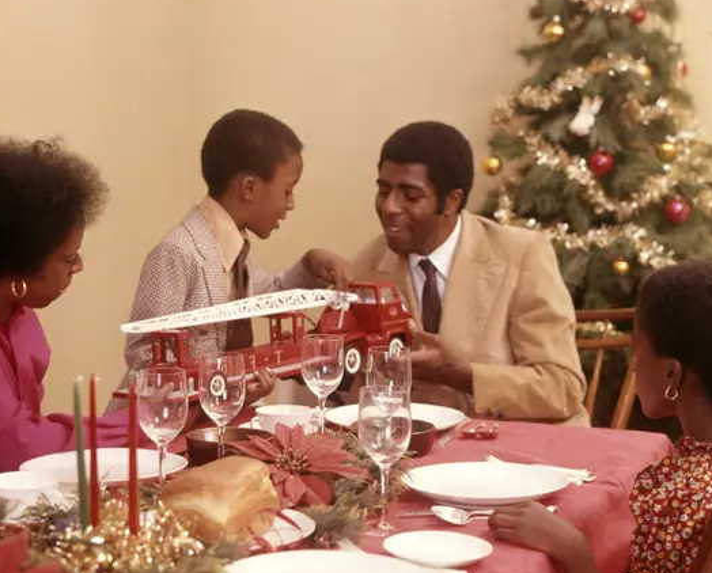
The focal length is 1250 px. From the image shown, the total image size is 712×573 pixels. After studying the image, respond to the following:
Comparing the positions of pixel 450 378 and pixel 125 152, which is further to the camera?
pixel 125 152

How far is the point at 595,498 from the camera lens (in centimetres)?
206

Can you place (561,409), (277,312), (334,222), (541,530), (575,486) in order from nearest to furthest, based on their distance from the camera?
(541,530)
(575,486)
(277,312)
(561,409)
(334,222)

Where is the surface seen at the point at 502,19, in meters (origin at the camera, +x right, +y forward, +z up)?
(0.59, 5.10, 1.08)

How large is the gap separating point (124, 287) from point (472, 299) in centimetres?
233

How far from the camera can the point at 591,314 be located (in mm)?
3685

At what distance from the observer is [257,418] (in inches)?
89.7

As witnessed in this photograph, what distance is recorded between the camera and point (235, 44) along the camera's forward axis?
5.42m

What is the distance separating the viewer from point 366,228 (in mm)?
5291

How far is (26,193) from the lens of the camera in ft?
7.68

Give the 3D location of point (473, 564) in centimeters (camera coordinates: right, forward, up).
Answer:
(16, 166, -37)

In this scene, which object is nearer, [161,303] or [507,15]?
[161,303]

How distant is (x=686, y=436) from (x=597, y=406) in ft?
8.19

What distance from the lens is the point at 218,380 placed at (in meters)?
1.88

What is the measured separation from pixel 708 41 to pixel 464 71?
0.97m

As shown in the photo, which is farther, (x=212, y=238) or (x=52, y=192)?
(x=212, y=238)

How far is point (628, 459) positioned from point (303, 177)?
314 centimetres

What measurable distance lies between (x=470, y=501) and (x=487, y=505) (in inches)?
1.1

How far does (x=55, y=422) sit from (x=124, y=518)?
839 millimetres

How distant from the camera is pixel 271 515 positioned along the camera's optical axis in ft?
5.51

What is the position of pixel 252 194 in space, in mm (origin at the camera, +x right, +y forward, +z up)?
(-257, 3077, 227)

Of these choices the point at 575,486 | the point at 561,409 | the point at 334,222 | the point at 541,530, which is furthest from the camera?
the point at 334,222

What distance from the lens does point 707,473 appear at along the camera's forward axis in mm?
1817
